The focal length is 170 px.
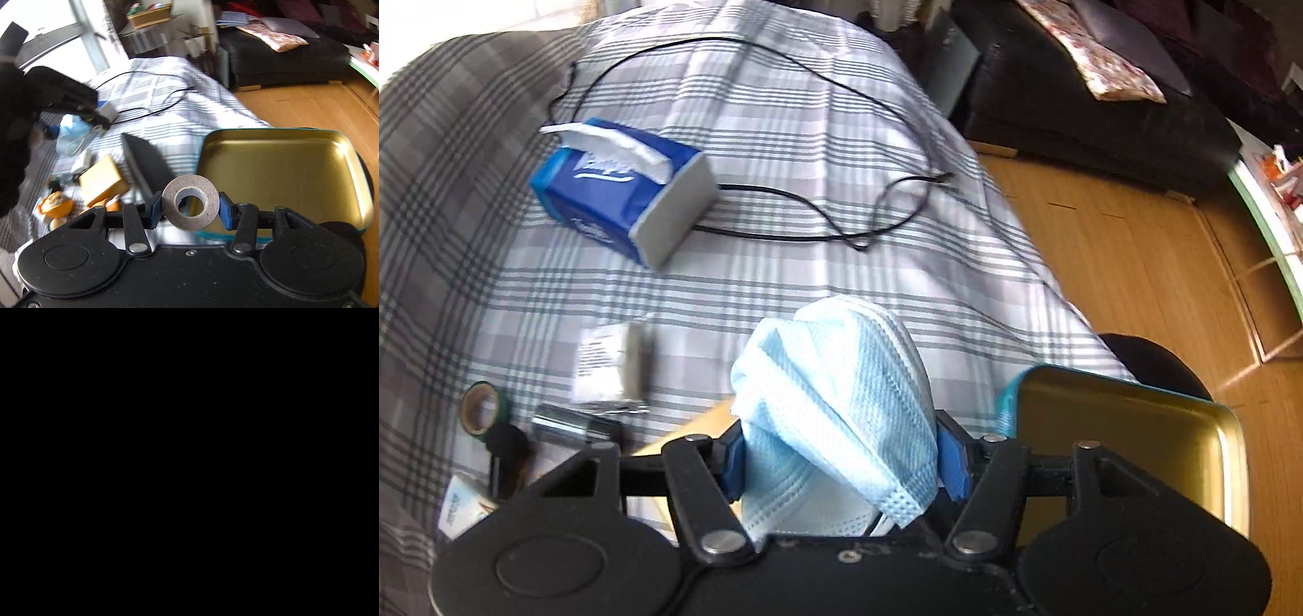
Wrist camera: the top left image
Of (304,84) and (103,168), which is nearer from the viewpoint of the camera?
(103,168)

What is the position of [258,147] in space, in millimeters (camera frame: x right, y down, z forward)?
(129, -14, 322)

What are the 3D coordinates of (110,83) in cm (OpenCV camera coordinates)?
(-34.7, -30.5, 65.8)

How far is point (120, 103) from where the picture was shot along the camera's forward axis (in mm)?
543

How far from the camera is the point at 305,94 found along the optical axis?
98.4 cm

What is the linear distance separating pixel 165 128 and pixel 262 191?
0.248 metres

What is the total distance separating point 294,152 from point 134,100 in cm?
47.7

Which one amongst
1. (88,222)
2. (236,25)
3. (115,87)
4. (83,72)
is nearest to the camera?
(88,222)

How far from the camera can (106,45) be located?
113.8 centimetres

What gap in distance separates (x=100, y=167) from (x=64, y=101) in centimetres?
21.1

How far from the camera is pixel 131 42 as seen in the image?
84.3 centimetres

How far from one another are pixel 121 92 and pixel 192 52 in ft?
2.403

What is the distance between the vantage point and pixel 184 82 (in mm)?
535

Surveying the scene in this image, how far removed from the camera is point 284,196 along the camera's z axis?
249 mm

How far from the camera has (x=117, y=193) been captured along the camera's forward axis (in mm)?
289

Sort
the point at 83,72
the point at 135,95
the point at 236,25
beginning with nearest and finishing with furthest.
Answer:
the point at 135,95, the point at 236,25, the point at 83,72

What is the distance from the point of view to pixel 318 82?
3.434 ft

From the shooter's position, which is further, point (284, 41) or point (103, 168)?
point (284, 41)

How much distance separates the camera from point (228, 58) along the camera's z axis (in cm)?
94.8

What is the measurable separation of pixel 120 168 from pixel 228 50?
37.58 inches

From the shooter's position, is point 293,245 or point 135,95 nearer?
point 293,245

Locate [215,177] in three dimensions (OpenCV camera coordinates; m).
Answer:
(0.042, 0.039, 0.300)

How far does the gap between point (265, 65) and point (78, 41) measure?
147.0 centimetres
